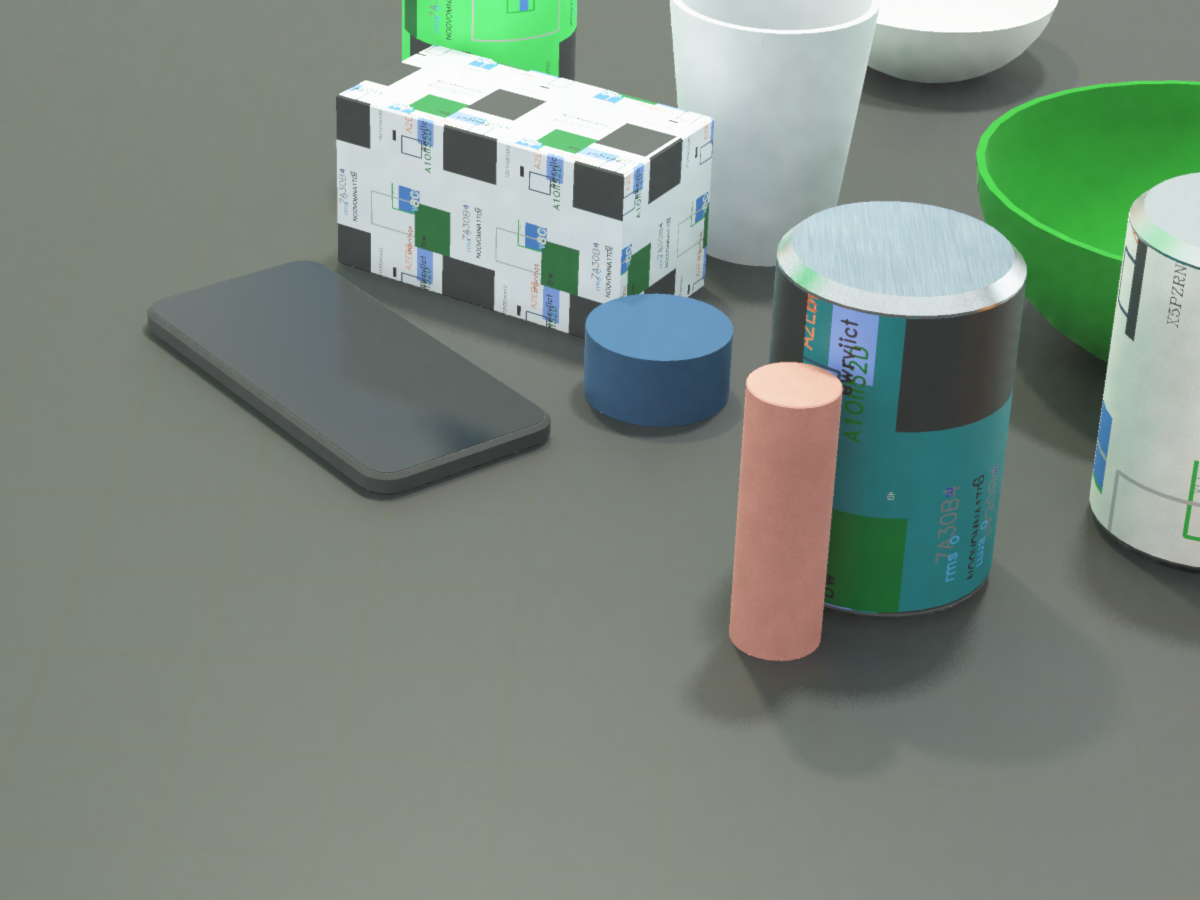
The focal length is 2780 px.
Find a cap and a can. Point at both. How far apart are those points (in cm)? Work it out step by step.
Cap: at (657, 360), depth ≈ 93.7 cm
Can: at (906, 393), depth ≈ 80.6 cm
Offset across the image ≈ 7.1 cm
Depth offset = 93.7 − 80.6 = 13.1 cm
Total distance = √(offset across the image² + depth offset²) = √(7.1² + 13.1²) = 14.9 cm
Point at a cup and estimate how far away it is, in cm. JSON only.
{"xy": [771, 109], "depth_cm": 102.3}
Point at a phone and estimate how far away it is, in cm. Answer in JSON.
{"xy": [349, 376], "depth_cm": 95.7}
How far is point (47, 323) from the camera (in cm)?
100.1
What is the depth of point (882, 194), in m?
1.126
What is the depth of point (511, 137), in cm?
99.0
